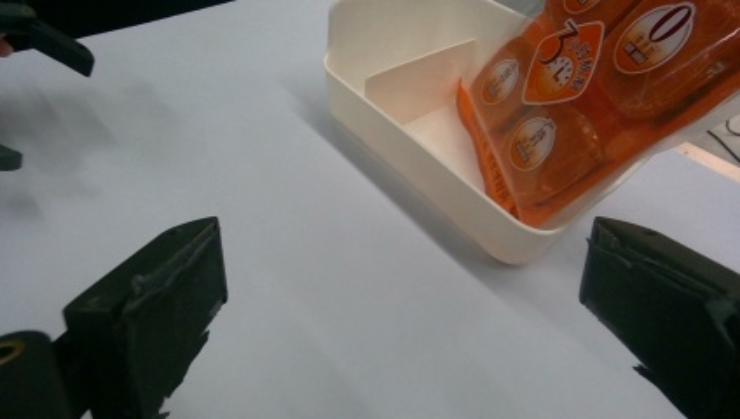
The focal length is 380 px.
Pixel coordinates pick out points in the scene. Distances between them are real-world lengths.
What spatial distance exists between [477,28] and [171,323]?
343 millimetres

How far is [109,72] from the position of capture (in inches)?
14.52

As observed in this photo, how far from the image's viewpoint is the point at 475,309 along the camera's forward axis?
236 mm

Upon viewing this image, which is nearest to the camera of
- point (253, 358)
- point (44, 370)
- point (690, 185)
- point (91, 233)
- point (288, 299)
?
point (44, 370)

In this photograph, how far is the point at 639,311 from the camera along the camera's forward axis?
72 mm

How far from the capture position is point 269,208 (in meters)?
0.277

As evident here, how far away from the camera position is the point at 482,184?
0.988 ft

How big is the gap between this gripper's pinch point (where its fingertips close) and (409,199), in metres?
0.179

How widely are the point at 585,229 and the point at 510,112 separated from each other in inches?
4.14

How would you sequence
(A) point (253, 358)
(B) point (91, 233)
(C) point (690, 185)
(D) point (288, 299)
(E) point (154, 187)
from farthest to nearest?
(C) point (690, 185) → (E) point (154, 187) → (B) point (91, 233) → (D) point (288, 299) → (A) point (253, 358)

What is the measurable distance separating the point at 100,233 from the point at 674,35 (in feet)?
1.161

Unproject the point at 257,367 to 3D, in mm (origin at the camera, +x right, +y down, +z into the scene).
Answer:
(-62, 87, 208)

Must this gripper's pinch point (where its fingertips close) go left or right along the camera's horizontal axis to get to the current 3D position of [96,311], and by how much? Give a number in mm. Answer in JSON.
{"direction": "left", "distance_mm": 48}

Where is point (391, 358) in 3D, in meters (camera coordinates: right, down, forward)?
(0.013, 0.085, 0.215)

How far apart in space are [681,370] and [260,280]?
8.47 inches

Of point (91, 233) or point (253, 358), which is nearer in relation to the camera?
point (253, 358)

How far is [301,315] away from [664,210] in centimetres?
29.4

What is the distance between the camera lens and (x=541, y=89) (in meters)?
0.250

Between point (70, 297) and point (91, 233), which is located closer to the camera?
point (70, 297)

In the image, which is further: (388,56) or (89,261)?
(388,56)

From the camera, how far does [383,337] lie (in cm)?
22.2

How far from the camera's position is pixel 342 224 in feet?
0.893

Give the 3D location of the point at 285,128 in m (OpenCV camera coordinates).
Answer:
(-0.074, -0.071, 0.333)

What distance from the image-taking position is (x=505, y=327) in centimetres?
22.9

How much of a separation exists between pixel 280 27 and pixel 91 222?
30.6cm

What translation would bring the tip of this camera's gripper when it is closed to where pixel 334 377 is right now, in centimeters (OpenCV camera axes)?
(-2.8, 8.6, 9.4)

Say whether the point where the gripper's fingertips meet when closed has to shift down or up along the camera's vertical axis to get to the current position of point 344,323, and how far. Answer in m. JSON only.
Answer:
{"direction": "down", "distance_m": 0.062}
